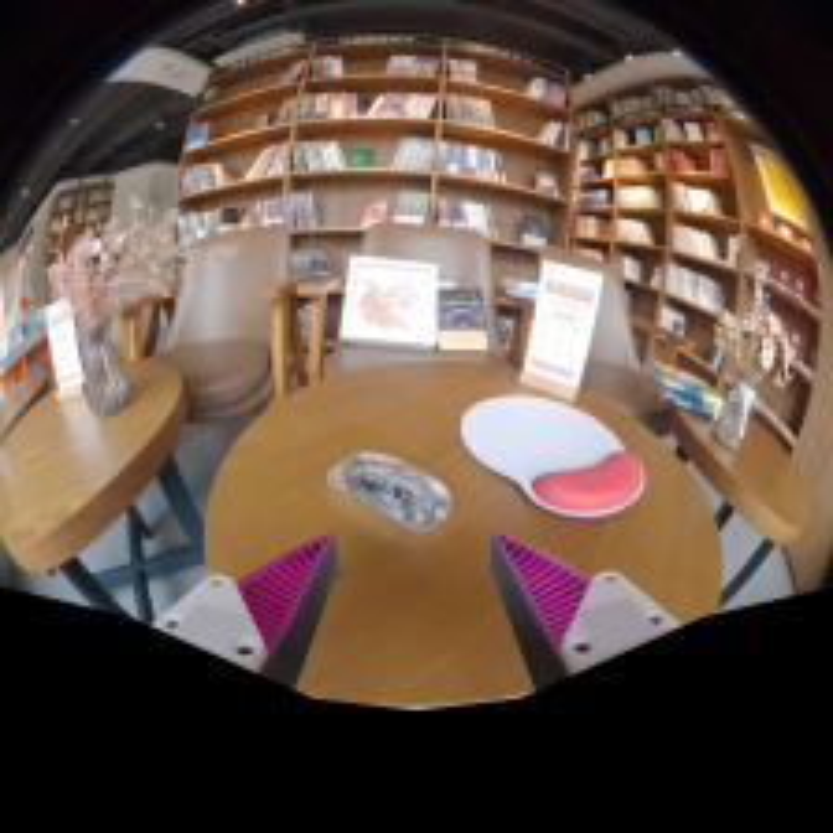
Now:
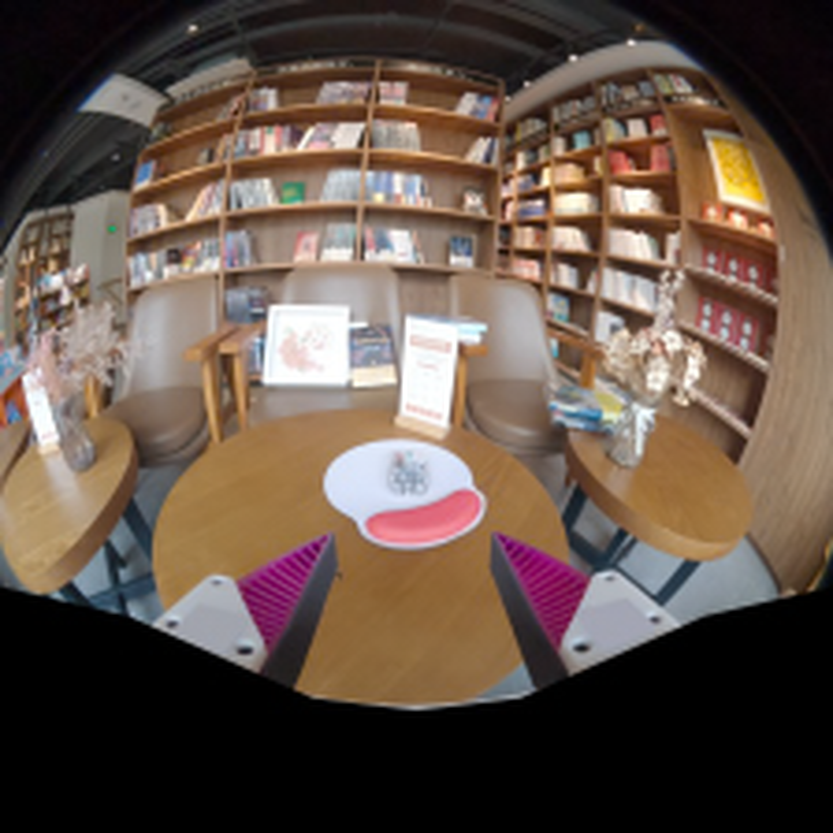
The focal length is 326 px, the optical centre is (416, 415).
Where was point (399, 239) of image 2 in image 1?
[474, 213]
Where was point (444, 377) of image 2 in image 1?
[582, 330]
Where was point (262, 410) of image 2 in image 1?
[338, 365]
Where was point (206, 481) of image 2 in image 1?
[293, 427]
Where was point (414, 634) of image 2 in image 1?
hidden
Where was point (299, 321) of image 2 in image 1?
[382, 276]
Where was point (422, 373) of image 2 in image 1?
[556, 324]
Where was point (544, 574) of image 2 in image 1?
on the gripper
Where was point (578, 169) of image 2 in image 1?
[641, 163]
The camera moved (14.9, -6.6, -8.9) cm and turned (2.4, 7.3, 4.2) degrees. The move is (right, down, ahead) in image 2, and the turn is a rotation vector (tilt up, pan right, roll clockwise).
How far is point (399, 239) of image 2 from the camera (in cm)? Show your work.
Same point in image 1: (474, 213)
Lens distortion: too large to triangulate
Estimated depth: about 182.8 cm
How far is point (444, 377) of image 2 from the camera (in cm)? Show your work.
Same point in image 1: (582, 330)
Lens distortion: too large to triangulate
Estimated depth: about 59.8 cm
